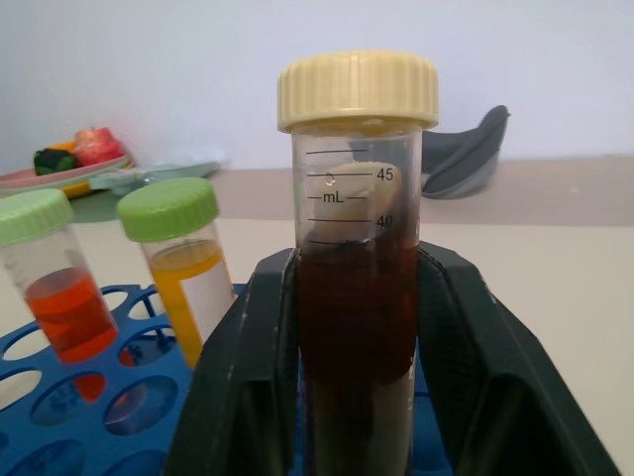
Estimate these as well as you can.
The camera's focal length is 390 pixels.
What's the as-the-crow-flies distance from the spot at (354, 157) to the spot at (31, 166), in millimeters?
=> 915 millimeters
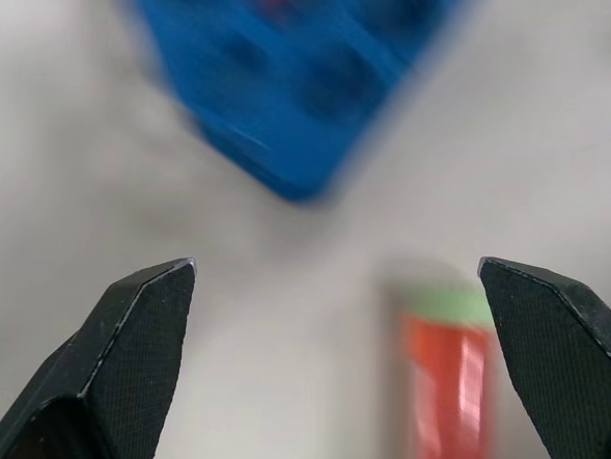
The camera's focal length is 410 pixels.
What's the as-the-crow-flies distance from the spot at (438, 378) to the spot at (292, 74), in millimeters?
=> 119 millimeters
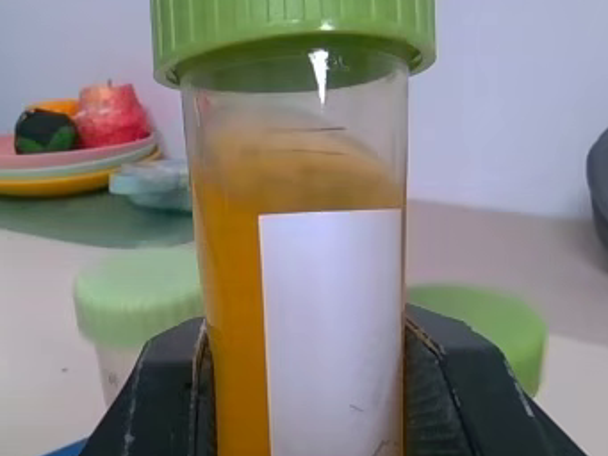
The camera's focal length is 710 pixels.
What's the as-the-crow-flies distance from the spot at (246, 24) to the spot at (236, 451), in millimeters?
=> 47 millimeters
